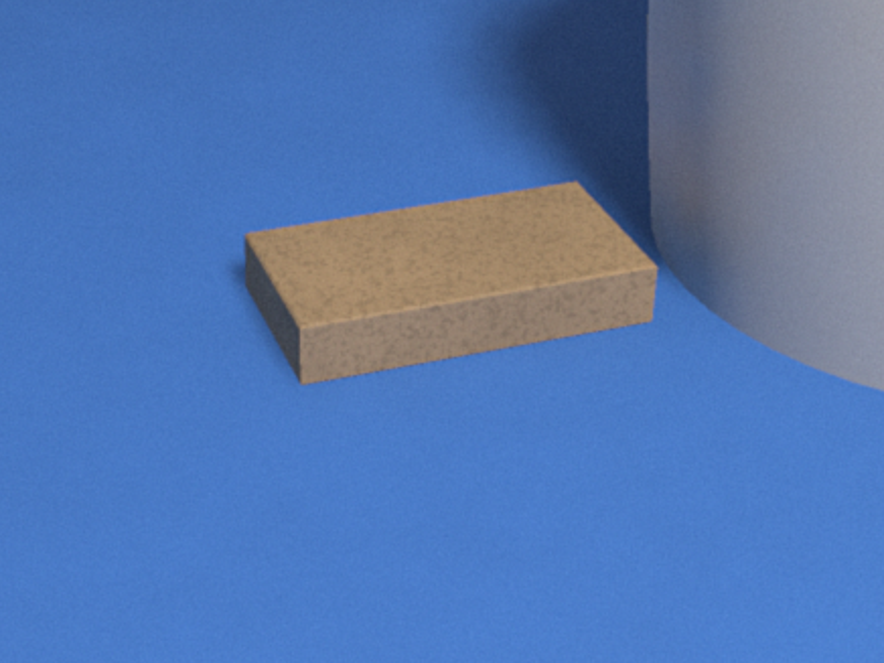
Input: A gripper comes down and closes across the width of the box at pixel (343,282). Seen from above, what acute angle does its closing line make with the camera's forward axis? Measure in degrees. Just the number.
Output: 21
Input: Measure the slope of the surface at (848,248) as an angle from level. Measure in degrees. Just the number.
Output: 85
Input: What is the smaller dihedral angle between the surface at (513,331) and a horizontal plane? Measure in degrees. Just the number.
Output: 90
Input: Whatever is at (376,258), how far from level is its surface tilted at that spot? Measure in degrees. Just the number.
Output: 0
